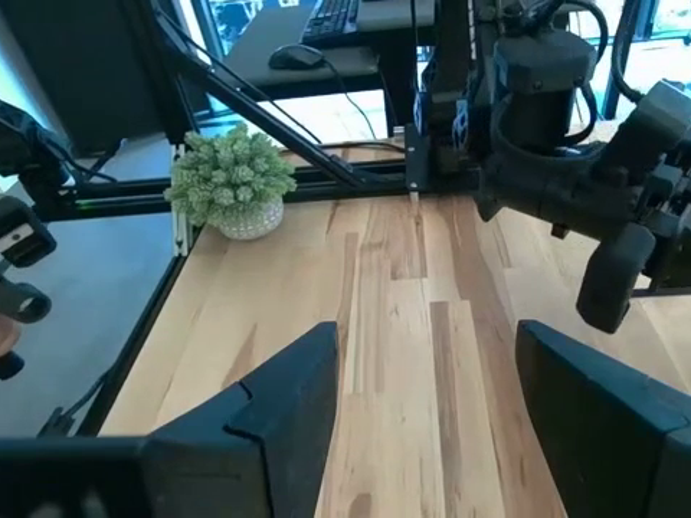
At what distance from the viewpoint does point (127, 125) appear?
2.950 m

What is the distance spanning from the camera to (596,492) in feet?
0.228

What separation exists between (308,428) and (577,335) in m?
0.439

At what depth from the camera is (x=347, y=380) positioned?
0.453 m

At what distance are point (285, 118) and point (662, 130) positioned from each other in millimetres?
537

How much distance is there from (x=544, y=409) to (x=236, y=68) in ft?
3.557

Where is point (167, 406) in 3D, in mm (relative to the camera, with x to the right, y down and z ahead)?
(-170, 143, 464)

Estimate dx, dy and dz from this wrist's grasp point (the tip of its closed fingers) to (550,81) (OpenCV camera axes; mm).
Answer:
(114, -136, 187)

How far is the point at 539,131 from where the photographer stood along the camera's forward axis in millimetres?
320

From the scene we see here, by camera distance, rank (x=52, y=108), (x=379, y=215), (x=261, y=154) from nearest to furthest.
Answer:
1. (x=261, y=154)
2. (x=379, y=215)
3. (x=52, y=108)

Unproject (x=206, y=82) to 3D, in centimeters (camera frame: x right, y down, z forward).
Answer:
(-17.4, -22.3, 60.6)

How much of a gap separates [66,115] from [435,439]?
10.479 ft

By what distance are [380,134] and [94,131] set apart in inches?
105.34

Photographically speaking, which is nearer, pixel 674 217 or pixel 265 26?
pixel 674 217

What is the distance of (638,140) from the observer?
26.9cm

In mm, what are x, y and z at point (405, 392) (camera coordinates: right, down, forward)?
(57, 125, 432)

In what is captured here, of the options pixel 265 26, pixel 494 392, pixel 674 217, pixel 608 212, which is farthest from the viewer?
pixel 265 26

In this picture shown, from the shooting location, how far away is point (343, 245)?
0.615 metres

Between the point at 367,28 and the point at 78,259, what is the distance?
67.5cm

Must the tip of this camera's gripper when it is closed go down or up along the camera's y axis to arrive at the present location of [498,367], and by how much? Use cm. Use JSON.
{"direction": "down", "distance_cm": 8.5}

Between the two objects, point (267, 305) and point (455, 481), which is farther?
point (267, 305)

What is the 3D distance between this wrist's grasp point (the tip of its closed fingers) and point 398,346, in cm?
37.4

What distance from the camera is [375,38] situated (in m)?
0.948

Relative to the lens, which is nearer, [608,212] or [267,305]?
[608,212]

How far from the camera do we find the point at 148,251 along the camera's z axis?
67.7cm

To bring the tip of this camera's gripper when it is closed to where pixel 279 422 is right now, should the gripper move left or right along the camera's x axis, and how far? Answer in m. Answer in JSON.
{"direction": "left", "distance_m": 0.030}

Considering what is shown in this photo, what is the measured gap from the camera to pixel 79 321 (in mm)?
582
